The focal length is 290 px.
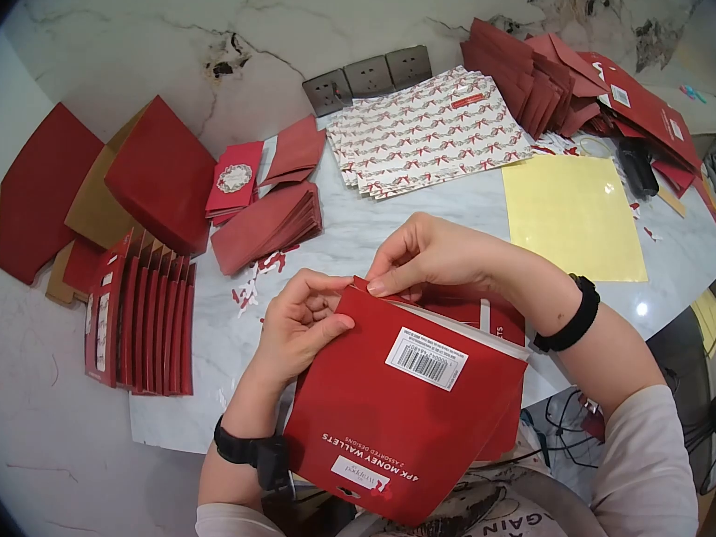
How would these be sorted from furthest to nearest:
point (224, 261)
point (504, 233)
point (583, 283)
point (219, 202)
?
point (219, 202)
point (224, 261)
point (504, 233)
point (583, 283)

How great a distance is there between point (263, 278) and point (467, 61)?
0.57 meters

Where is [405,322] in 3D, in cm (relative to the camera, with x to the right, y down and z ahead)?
(4.4, 5.0, 26.1)

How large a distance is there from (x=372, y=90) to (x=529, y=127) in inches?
12.60

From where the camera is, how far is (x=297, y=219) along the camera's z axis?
15.38 inches

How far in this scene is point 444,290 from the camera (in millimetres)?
316

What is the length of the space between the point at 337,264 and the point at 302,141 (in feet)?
0.95

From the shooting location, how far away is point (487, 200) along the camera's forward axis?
1.164 feet

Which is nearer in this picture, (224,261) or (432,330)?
(432,330)

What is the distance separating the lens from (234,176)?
1.588 ft

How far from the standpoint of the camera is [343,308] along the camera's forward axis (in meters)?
0.26

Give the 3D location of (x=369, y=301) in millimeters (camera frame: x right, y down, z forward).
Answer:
(10, 30, 263)

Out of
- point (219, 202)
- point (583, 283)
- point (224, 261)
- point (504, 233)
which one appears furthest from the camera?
point (219, 202)

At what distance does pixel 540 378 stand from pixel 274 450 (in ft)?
0.93

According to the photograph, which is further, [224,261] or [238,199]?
[238,199]

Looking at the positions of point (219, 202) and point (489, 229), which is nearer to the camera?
point (489, 229)

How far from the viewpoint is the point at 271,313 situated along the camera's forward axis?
0.26 m

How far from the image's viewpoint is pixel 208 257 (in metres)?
0.47

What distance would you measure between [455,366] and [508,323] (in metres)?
0.09

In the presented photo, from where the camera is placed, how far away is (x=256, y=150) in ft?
1.69

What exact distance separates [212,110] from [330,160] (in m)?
0.30

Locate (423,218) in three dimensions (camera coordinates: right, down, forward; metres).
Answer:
(0.058, -0.044, 0.249)

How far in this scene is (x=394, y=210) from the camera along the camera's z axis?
38.3 cm
